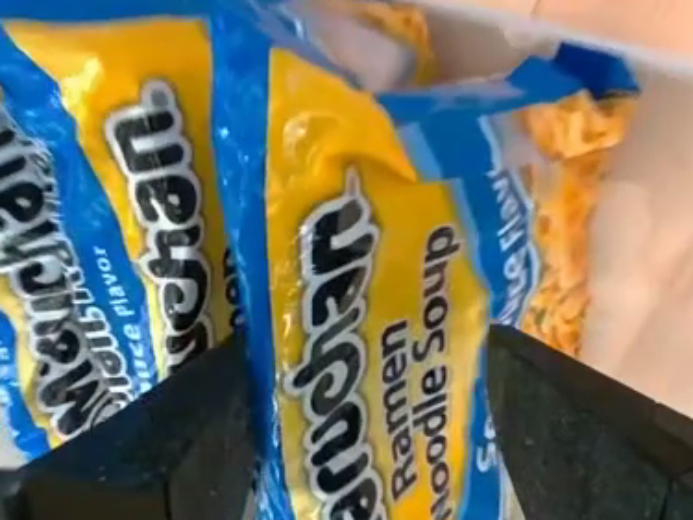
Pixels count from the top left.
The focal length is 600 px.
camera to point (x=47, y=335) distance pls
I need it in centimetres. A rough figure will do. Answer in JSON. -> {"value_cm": 11}
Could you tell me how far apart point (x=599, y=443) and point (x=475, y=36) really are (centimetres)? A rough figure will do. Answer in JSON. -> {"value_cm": 12}
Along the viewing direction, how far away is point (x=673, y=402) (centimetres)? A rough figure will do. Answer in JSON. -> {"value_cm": 18}
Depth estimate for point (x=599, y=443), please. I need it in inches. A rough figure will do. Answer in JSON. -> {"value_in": 3}
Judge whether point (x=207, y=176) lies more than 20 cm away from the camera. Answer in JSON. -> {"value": false}
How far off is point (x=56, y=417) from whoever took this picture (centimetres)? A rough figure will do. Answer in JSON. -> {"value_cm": 11}
